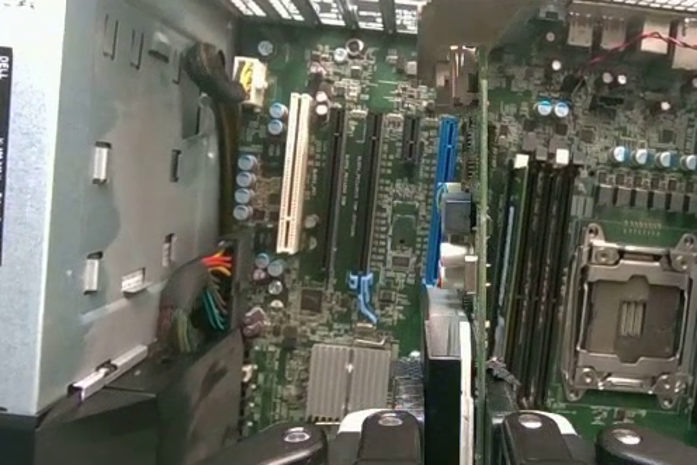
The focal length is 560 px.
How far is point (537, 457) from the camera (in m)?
0.09
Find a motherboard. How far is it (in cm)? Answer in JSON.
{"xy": [645, 188], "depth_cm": 31.3}
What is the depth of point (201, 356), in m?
0.24
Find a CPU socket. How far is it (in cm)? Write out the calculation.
Location: (633, 297)
Endpoints: (622, 391), (638, 247)
Apparent size = √((638 − 622)² + (391 − 247)²) = 145 px
True size ≈ 8.3 cm
Distance from the camera = focal length × true size / apparent size = 560 × 8.3 / 145 = 32.1 cm
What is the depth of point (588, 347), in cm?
31.4
